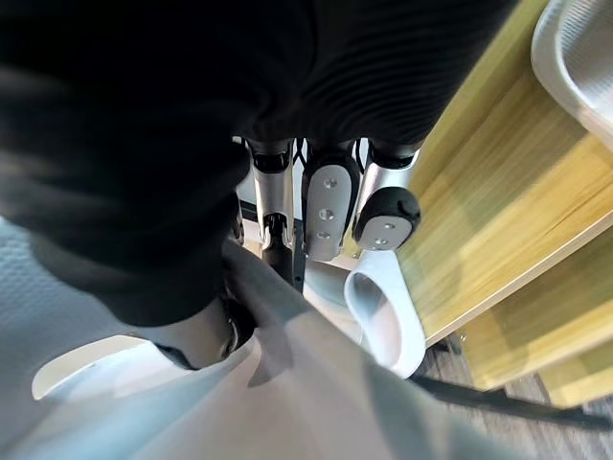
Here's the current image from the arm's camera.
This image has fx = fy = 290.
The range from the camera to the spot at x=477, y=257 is 13.6 centimeters.
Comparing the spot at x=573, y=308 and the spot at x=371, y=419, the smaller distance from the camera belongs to the spot at x=371, y=419.
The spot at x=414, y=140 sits 7.7 centimeters from the camera.
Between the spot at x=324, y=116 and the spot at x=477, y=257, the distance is 11.2 centimeters.
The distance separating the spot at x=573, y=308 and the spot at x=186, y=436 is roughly 18.0 centimeters.
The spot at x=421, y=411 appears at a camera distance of 6.7 centimeters.
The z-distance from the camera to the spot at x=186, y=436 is 6.6 centimeters.
